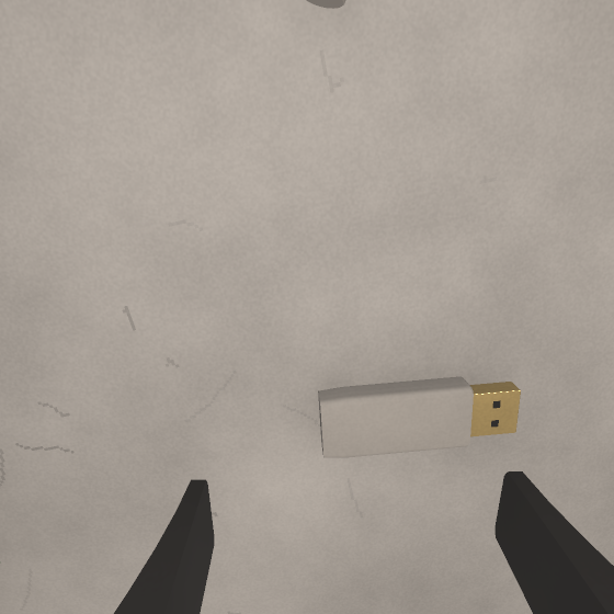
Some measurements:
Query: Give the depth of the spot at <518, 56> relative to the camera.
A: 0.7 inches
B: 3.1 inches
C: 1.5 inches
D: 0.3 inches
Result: B
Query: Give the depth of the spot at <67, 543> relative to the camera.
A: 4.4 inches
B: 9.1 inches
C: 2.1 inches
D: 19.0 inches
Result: A
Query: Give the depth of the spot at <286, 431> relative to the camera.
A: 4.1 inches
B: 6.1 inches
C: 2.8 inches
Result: A
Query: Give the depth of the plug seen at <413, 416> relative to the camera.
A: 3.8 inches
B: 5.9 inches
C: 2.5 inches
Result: A
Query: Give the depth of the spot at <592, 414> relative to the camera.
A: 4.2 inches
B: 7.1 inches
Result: A
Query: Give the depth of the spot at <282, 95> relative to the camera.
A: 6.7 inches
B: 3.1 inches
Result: B
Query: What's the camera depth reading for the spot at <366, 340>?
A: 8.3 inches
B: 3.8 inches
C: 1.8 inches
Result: B
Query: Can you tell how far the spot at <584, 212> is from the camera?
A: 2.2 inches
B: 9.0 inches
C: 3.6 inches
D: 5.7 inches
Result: C
